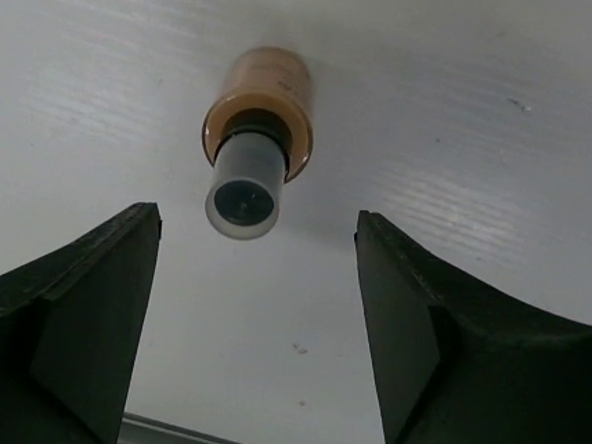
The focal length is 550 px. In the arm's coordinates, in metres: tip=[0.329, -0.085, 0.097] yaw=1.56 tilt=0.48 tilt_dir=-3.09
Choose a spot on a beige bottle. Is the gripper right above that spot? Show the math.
Beige bottle: at (257, 126)
Where the gripper would land: (253, 220)
Gap right in the picture ≈ 0.000 m
Gap up in the picture ≈ 0.021 m
Picture right, in the arm's axes = (cos(yaw), sin(yaw)) = (cos(1.56), sin(1.56)) = (0.011, 1.000)
Picture up, in the arm's axes = (-sin(yaw), cos(yaw)) = (-1.000, 0.011)
Move = gap right · picture right + gap up · picture up = 0.000 · (0.011, 1.000) + 0.021 · (-1.000, 0.011) = (-0.021, 0.000) m
Goal = tip + move = (0.329, -0.085) + (-0.021, 0.000) = (0.308, -0.085) m
Distance to move = √((-0.021)² + 0.000²) = 0.021 m
Lined up (within 0.02 m)? 0.021 ≥ 0.02, so no
